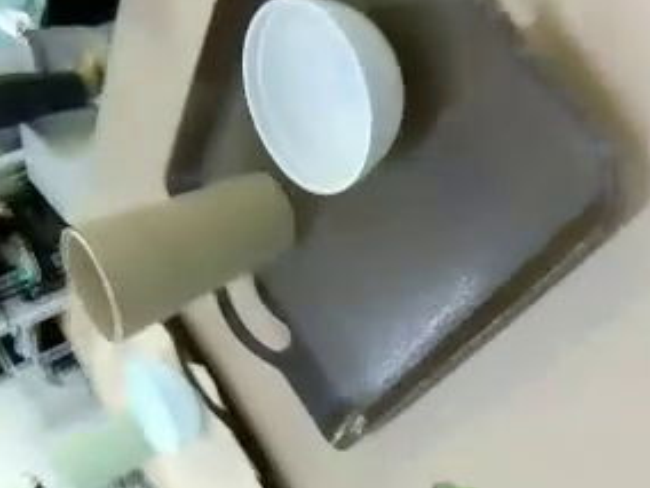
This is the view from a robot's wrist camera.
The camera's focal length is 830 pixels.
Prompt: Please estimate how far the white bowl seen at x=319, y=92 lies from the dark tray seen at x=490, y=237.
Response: approx. 13.7cm

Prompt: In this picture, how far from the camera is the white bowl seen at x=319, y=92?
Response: approx. 50.9cm

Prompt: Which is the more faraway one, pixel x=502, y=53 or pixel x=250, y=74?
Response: pixel x=250, y=74

